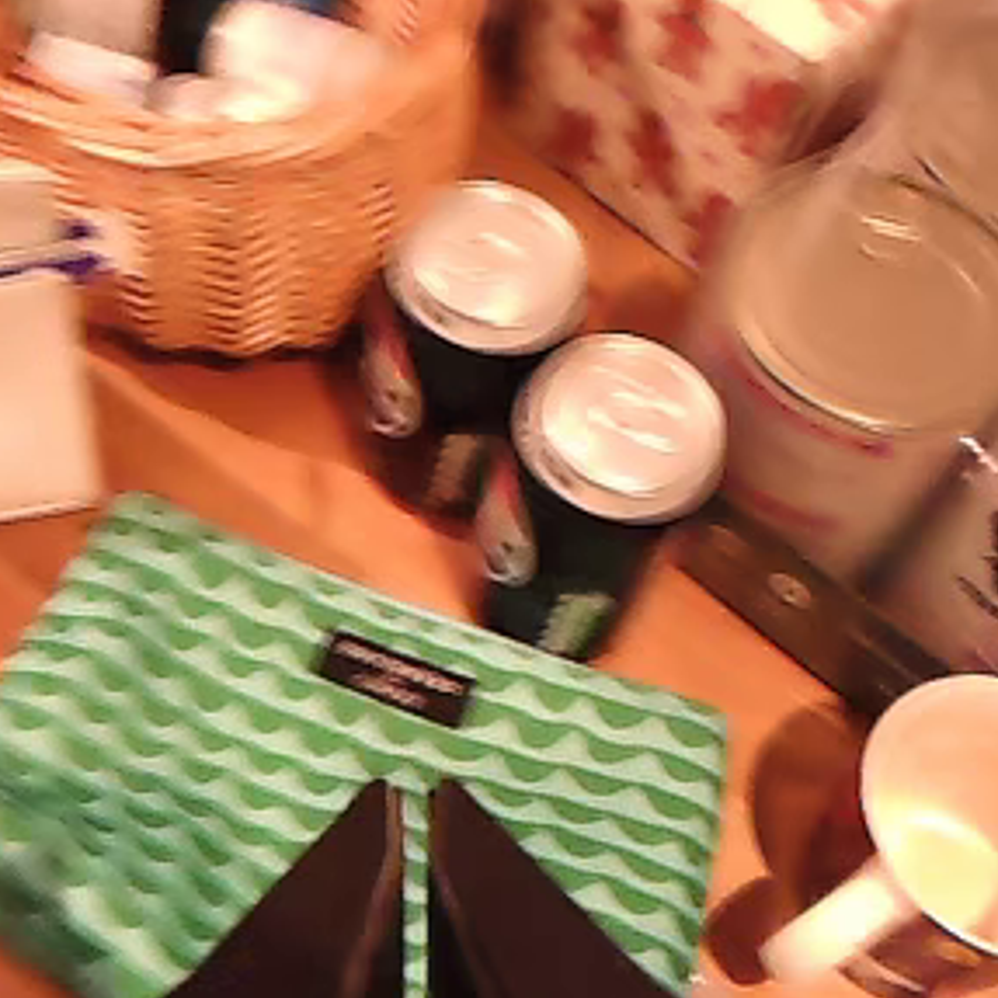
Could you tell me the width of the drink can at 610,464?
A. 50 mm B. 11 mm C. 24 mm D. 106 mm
A. 50 mm
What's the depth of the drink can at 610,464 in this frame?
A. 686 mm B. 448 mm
B. 448 mm
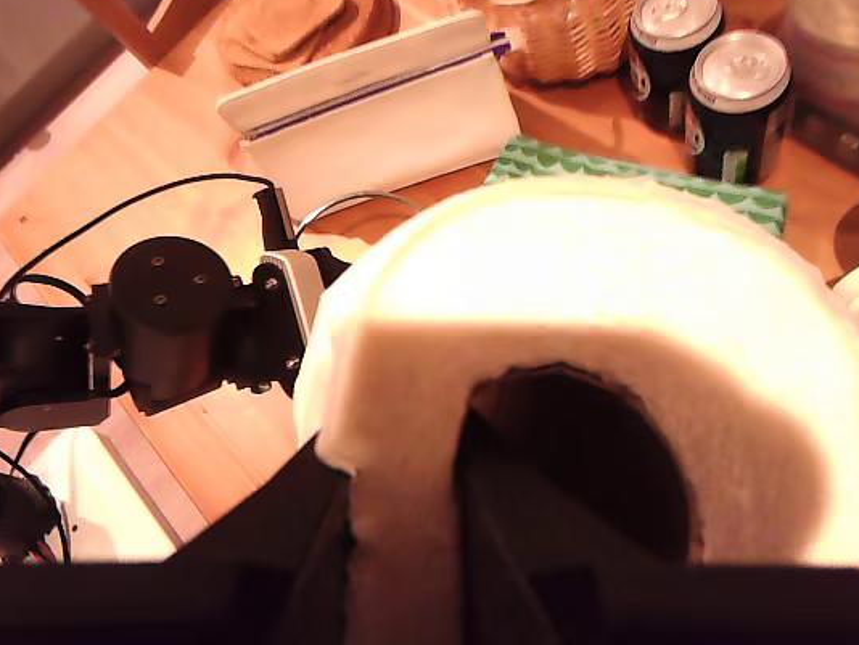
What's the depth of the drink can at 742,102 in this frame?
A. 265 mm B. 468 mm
B. 468 mm
